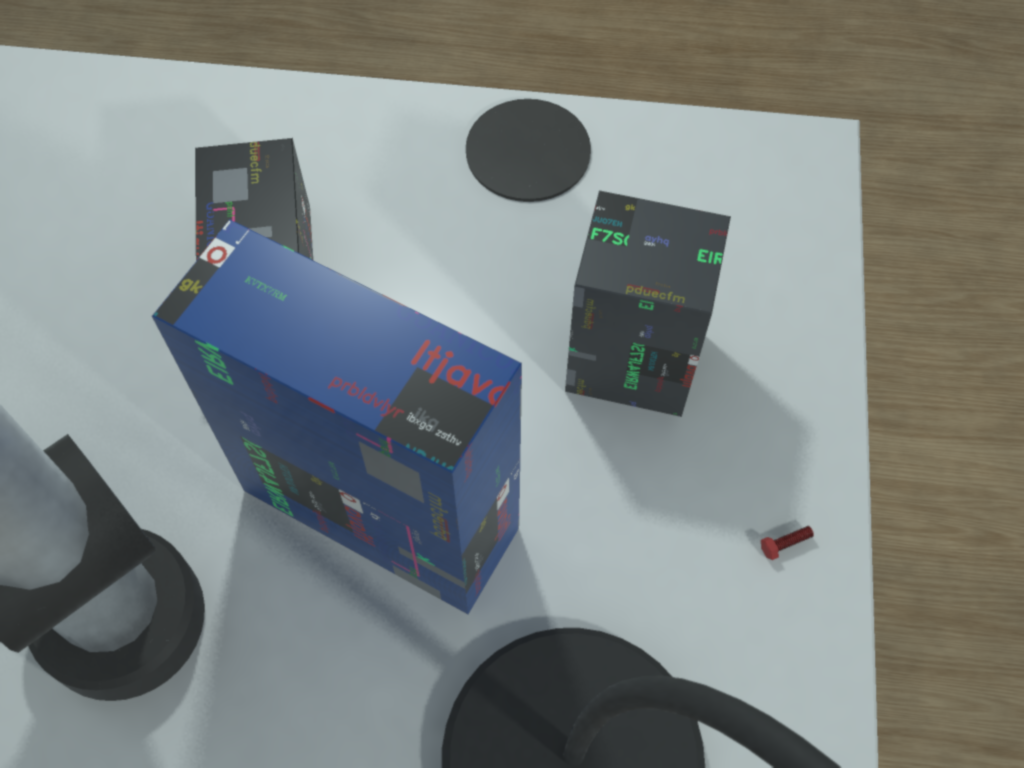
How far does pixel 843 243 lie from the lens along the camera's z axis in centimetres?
82.4

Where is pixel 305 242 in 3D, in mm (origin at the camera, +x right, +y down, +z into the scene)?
(-135, -93, 775)

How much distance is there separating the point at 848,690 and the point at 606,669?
0.466 feet

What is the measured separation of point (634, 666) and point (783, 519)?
0.138 metres

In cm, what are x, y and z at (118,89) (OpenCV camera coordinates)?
(-29.5, -22.1, 88.7)

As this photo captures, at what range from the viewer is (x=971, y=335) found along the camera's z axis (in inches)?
64.86

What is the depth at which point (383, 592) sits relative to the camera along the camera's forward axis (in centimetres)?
70.9

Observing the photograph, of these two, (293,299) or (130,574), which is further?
(130,574)

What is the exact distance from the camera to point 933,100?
72.46 inches

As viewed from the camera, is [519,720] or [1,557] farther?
[519,720]

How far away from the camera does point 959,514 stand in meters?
1.525

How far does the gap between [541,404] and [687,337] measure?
0.424ft

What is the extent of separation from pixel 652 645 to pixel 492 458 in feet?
0.637

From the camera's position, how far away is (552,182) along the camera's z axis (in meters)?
0.843

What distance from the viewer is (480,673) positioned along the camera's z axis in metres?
0.669

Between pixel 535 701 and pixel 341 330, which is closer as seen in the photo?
pixel 341 330

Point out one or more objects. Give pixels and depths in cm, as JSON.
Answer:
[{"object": "box", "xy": [643, 301], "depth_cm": 65.2}, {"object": "coaster", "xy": [528, 150], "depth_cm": 85.6}]

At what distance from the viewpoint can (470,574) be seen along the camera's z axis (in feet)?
2.137
